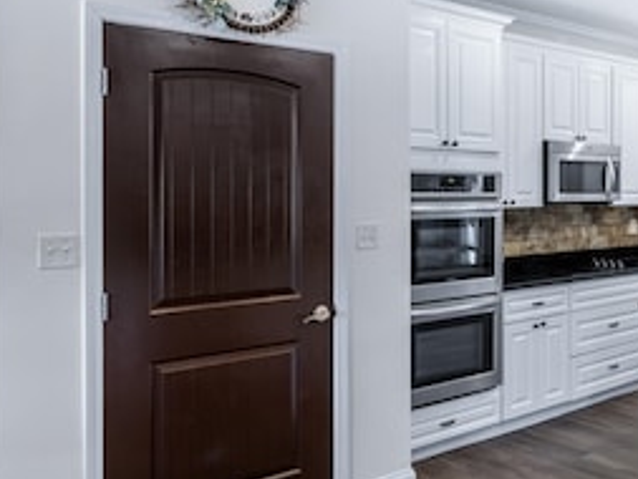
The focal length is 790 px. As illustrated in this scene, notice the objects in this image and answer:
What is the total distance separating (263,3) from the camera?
3.24 m

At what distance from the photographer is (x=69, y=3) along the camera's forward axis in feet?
9.65

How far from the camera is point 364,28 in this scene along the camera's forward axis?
355cm

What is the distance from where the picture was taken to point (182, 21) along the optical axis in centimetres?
312

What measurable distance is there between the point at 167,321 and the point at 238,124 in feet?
2.61

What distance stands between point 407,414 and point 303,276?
0.89 meters

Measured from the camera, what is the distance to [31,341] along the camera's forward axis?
293 centimetres

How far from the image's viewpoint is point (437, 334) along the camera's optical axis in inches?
166

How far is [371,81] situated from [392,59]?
0.53 feet

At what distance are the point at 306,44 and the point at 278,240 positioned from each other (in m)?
0.83

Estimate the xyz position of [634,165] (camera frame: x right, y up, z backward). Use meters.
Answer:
(2.36, 0.56, -5.59)

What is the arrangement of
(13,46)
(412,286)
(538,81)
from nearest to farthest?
(13,46) < (412,286) < (538,81)

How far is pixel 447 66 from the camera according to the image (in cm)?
432

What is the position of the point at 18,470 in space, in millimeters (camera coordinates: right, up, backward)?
(-939, -754, -2929)

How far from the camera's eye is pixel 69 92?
2958 mm

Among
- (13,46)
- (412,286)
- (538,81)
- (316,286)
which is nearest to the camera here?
(13,46)

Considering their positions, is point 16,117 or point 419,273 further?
point 419,273

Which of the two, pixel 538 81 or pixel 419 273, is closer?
pixel 419 273

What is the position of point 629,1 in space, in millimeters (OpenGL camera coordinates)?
(2066, 1610, -4953)

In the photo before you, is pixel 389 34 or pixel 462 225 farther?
pixel 462 225

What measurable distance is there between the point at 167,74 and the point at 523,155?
2.51 metres

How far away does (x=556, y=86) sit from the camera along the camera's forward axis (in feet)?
16.5

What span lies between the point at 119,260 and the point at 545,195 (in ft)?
9.53
